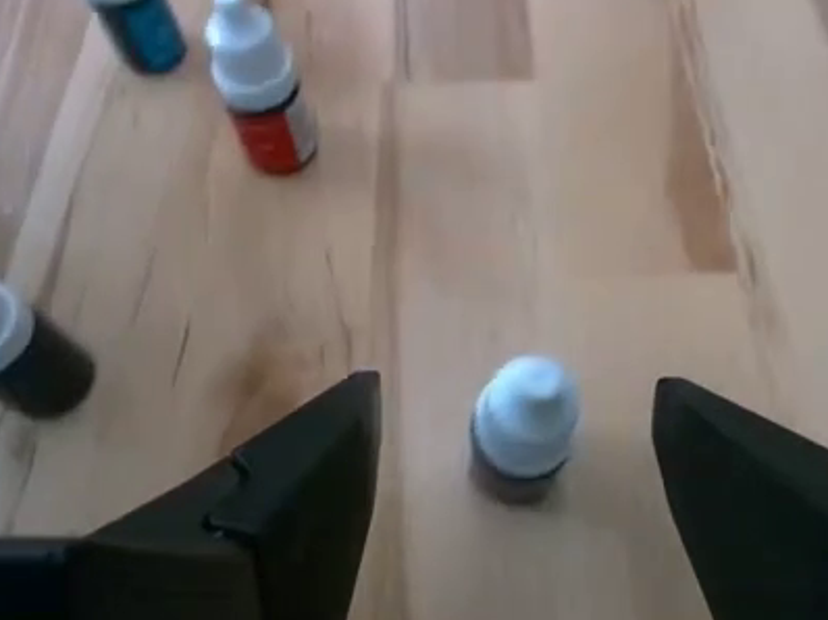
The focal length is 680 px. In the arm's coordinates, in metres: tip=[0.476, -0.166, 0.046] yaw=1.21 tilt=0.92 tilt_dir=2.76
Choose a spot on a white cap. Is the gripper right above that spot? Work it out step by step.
White cap: at (527, 415)
Going straight down, the gripper lands at: (531, 411)
Error right in the picture ≈ -0.001 m
Error up in the picture ≈ -0.004 m
Picture right, in the arm's axes = (cos(yaw), sin(yaw)) = (cos(1.21), sin(1.21)) = (0.353, 0.936)
Picture up, in the arm's axes = (-sin(yaw), cos(yaw)) = (-0.936, 0.353)
Move = error right × picture right + error up × picture up = -0.001 × (0.353, 0.936) + (-0.004) × (-0.936, 0.353) = (0.003, -0.002) m
New position = tip + move = (0.476, -0.166) + (0.003, -0.002) = (0.479, -0.168) m
Distance to move = √(0.003² + (-0.002)²) = 0.004 m
Lined up (within 0.02 m)? 0.004 < 0.02, so yes
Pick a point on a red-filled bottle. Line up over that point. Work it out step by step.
Red-filled bottle: at (252, 71)
Going straight down, the gripper lands at: (531, 411)
Error right in the picture ≈ -0.058 m
Error up in the picture ≈ 0.077 m
Picture right, in the arm's axes = (cos(yaw), sin(yaw)) = (cos(1.21), sin(1.21)) = (0.353, 0.936)
Picture up, in the arm's axes = (-sin(yaw), cos(yaw)) = (-0.936, 0.353)
Move = error right × picture right + error up × picture up = -0.058 × (0.353, 0.936) + 0.077 × (-0.936, 0.353) = (-0.093, -0.027) m
New position = tip + move = (0.476, -0.166) + (-0.093, -0.027) = (0.383, -0.193) m
Distance to move = √((-0.093)² + (-0.027)²) = 0.097 m
Lined up already (within 0.02 m)? 0.097 ≥ 0.02, so no
